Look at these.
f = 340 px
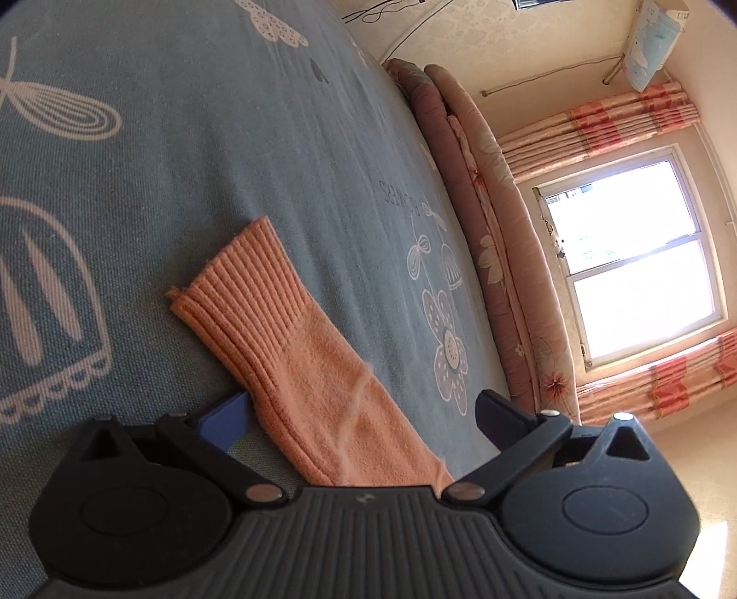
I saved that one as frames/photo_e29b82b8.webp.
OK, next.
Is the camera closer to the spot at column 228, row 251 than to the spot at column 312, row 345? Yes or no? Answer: Yes
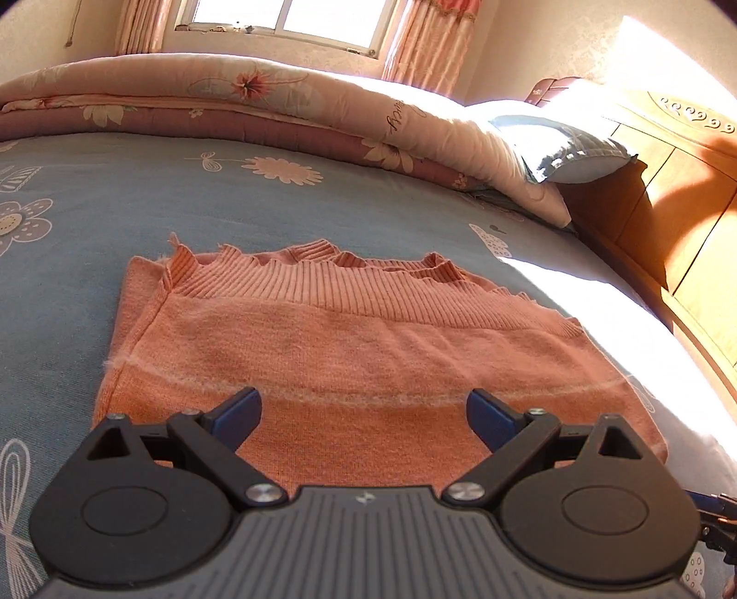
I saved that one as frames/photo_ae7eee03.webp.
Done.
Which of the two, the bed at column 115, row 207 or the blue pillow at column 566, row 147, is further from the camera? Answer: The blue pillow
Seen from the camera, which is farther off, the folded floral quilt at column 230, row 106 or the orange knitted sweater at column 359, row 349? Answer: The folded floral quilt
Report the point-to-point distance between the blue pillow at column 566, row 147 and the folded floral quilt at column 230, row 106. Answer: 86.2 centimetres
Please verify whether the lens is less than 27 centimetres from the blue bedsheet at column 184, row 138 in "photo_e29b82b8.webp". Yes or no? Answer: Yes
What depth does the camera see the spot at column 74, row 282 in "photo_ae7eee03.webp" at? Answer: 22.2 centimetres
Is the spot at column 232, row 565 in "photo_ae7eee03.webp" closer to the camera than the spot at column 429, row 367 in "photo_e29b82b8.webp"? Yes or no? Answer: Yes
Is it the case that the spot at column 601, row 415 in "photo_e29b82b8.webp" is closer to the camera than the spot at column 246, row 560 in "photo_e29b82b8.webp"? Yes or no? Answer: No
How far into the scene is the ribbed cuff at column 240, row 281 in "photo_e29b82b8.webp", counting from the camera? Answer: 14.7 centimetres
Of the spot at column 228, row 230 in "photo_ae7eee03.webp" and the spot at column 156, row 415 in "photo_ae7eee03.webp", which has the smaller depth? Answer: The spot at column 156, row 415 in "photo_ae7eee03.webp"
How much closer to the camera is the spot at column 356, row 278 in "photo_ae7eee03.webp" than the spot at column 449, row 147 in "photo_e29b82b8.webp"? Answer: 54.0 centimetres
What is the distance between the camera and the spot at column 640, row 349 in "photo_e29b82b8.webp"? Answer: 199.2 centimetres
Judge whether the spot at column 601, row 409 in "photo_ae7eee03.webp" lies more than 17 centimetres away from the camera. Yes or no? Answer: Yes
